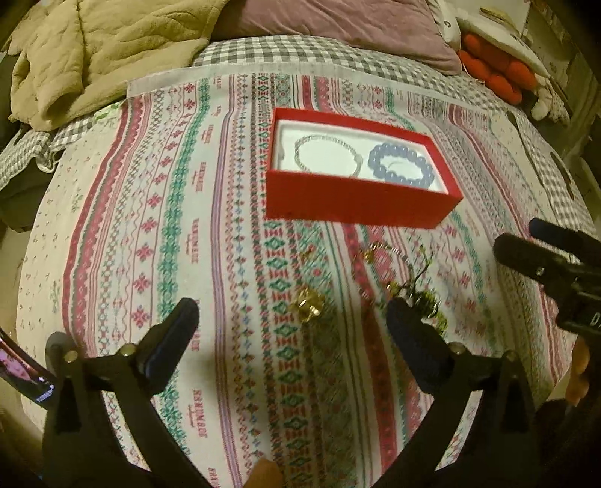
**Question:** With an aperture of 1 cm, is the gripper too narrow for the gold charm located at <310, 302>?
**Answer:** yes

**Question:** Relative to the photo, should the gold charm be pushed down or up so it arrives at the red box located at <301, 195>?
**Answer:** up

